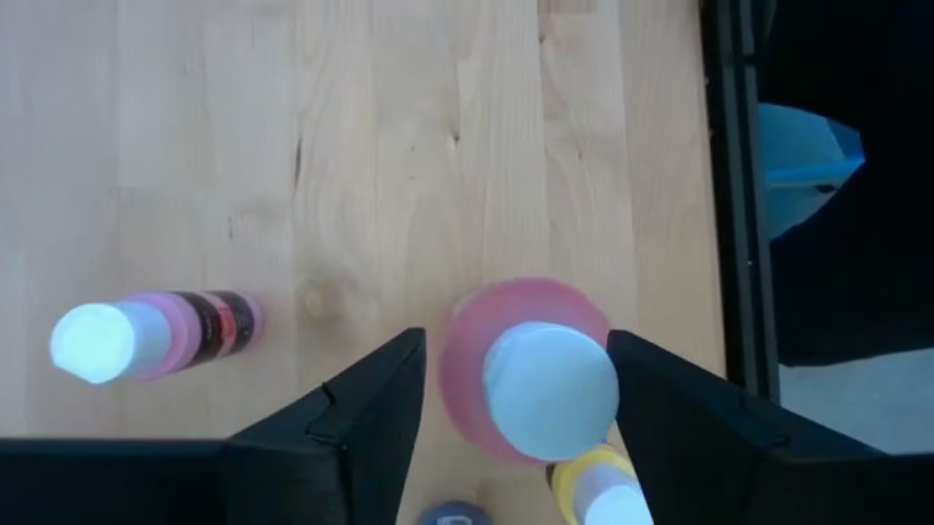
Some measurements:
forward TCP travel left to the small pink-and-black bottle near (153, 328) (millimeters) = 52
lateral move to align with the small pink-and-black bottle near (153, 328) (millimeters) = left by 123
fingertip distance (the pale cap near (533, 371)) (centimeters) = 1.3
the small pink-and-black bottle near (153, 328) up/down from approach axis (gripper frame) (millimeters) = down by 22
